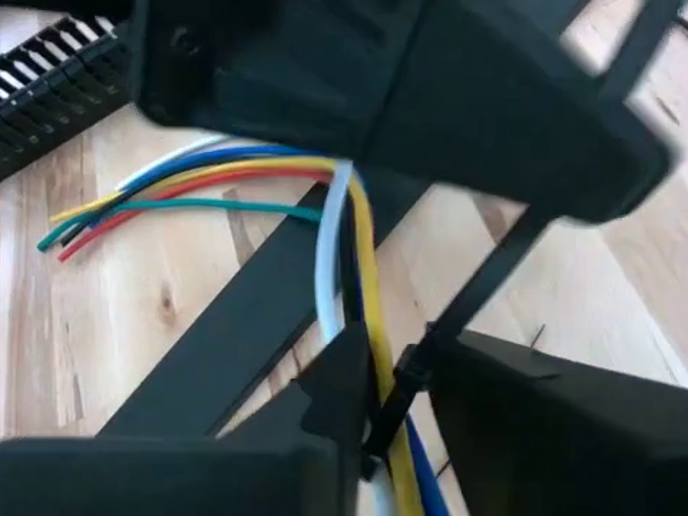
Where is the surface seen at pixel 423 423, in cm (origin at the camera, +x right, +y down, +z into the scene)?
(3.5, 7.4, 20.5)

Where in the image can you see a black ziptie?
(490, 287)

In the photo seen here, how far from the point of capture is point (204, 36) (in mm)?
78

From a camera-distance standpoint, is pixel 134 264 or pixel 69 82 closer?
pixel 134 264

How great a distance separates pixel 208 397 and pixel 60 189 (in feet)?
0.671

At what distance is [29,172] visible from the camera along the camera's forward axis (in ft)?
1.154

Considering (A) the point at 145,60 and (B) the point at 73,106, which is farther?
(B) the point at 73,106

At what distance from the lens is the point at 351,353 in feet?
0.278

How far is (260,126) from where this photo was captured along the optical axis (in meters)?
0.083

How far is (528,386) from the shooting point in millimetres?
67

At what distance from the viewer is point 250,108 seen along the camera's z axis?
0.082 metres

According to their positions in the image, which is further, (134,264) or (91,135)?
(91,135)

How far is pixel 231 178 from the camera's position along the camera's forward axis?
0.942 ft

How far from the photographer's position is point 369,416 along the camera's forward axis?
0.092 meters

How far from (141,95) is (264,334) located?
177 mm

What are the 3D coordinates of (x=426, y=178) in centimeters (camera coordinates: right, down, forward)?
(1.3, -1.2, 7.2)

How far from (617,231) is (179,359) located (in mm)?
230
